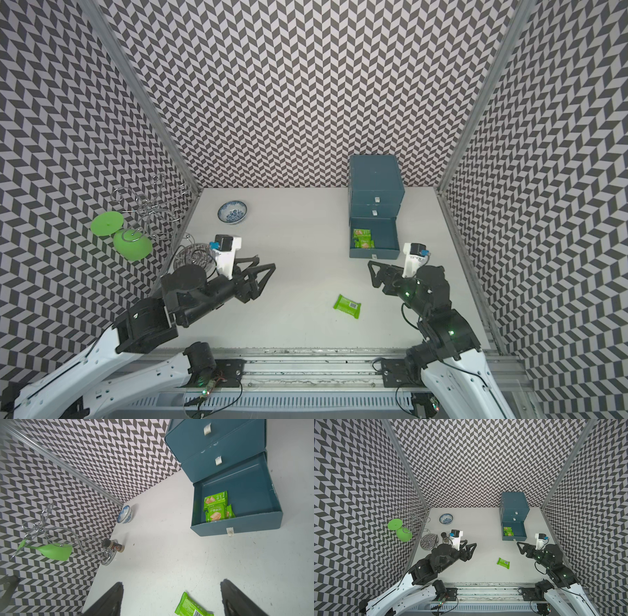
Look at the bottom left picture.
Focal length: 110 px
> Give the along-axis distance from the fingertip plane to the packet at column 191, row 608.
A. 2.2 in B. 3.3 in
B
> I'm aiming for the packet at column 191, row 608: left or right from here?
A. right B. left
A
